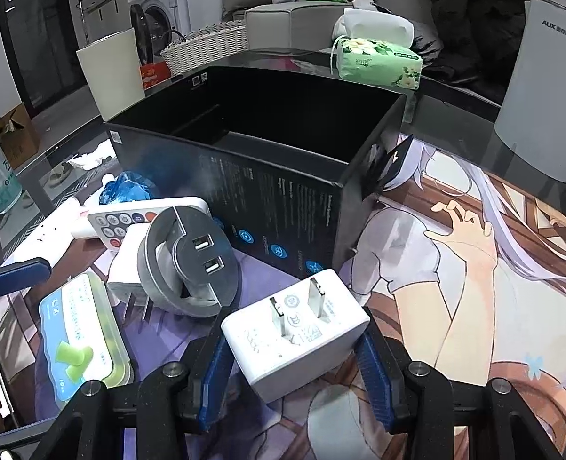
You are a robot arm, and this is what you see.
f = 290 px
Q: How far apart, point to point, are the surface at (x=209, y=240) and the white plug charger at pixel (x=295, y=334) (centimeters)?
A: 8.4
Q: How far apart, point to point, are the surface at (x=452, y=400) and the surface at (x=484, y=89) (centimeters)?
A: 88.0
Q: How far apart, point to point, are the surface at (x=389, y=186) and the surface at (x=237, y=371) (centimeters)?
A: 17.1
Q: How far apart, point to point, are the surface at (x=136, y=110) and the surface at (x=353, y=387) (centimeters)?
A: 23.2
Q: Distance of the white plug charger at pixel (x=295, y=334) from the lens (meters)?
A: 0.083
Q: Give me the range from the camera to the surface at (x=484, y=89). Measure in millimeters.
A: 600
